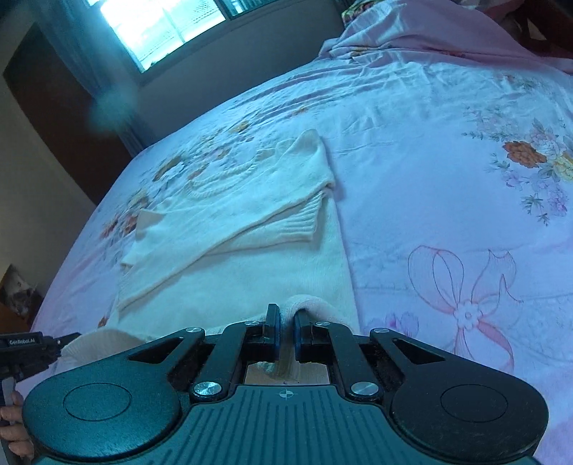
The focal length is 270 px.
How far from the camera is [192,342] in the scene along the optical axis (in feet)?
0.258

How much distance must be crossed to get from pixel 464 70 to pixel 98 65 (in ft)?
7.557

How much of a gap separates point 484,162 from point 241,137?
0.520 metres

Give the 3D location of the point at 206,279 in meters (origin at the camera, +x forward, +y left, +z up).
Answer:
(0.304, 0.094, -0.038)

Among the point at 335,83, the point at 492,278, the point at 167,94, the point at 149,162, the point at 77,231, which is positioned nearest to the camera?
the point at 492,278

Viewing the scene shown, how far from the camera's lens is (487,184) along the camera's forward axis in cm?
21.4

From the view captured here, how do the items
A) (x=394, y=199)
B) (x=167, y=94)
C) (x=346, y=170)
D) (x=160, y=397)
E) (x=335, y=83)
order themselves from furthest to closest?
1. (x=167, y=94)
2. (x=335, y=83)
3. (x=346, y=170)
4. (x=394, y=199)
5. (x=160, y=397)

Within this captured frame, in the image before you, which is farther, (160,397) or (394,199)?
(394,199)

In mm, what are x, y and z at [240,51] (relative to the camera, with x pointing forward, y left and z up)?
(1477, 321, 1360)

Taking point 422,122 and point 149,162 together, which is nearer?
point 422,122

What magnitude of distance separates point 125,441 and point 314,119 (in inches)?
20.99

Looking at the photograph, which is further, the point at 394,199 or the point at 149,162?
the point at 149,162

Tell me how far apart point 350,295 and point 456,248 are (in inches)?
3.94

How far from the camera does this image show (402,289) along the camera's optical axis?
7.62 inches

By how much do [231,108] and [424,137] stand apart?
0.836 metres

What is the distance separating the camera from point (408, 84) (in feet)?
1.424

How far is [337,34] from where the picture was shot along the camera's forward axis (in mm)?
1382

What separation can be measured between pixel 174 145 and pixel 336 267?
0.999 m

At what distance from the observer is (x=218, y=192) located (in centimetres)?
44.1

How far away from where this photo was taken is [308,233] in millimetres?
276

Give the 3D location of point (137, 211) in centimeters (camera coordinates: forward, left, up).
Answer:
(60.6, 38.1, 9.0)

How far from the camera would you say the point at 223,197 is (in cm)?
41.2

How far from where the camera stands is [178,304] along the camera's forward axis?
0.964ft
